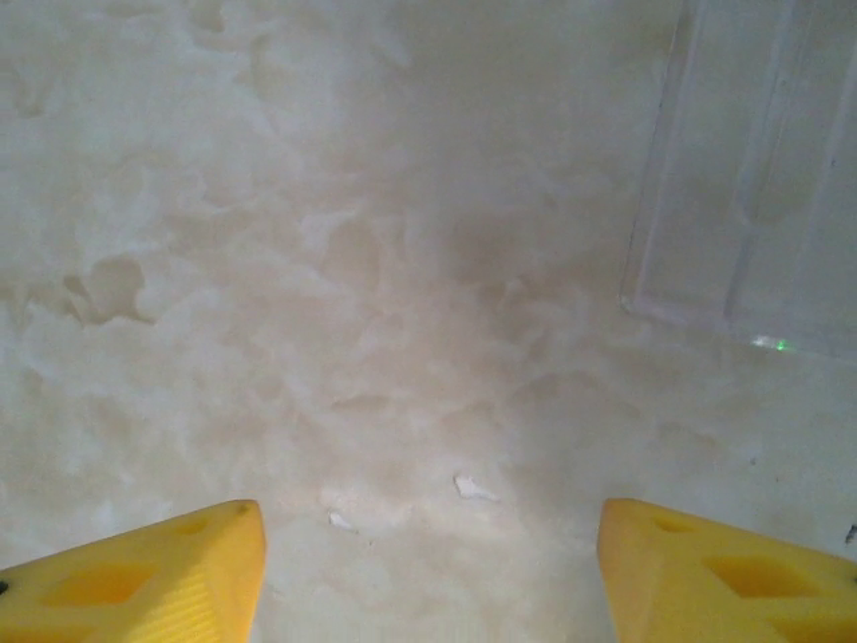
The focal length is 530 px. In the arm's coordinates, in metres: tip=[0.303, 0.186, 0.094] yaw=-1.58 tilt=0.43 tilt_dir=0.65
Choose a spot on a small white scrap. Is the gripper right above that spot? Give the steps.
Small white scrap: pixel (469, 489)
Going straight down, the gripper lands at: (499, 405)
Error right in the picture ≈ -0.010 m
Error up in the picture ≈ -0.030 m
Picture right, in the arm's axes = (cos(yaw), sin(yaw)) = (cos(-1.58), sin(-1.58)) = (-0.009, -1.000)
Picture up, in the arm's axes = (-sin(yaw), cos(yaw)) = (1.000, -0.009)
Move = error right × picture right + error up × picture up = -0.010 × (-0.009, -1.000) + (-0.030) × (1.000, -0.009) = (-0.030, 0.010) m
Target = tip + move = (0.303, 0.186) + (-0.030, 0.010) = (0.273, 0.196) m
Length of the move = √((-0.030)² + 0.010²) = 0.032 m
Lined up (within 0.02 m)? 0.032 ≥ 0.02, so no
